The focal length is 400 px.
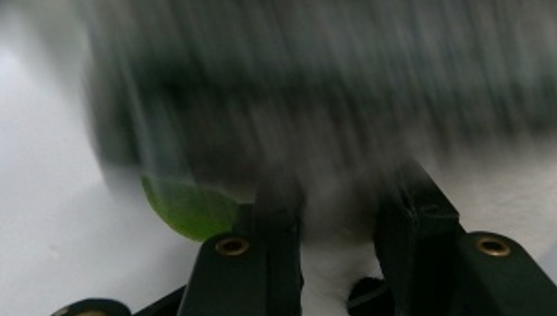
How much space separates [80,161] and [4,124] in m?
0.033

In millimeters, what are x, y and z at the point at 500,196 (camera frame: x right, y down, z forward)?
(54, 9, 93)

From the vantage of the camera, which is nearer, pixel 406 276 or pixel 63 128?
pixel 406 276

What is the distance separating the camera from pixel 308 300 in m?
0.100

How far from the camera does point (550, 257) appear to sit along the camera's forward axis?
0.216 metres

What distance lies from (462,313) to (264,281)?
0.121ft

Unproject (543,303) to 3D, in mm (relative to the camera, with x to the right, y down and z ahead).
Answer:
(37, 20, 53)

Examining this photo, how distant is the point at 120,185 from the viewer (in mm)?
165

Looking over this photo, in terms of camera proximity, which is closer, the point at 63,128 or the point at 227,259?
the point at 227,259

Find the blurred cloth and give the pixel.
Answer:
(373, 60)

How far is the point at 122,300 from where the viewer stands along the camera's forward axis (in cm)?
13.9

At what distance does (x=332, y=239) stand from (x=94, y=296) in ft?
0.295

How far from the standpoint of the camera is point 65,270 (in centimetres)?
13.9

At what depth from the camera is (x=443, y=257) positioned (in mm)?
72

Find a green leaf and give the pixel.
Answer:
(189, 206)

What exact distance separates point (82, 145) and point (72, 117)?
0.016 metres

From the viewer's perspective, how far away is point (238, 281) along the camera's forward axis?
2.45 inches

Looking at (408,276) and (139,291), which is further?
(139,291)

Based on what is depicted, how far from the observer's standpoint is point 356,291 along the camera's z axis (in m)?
0.098
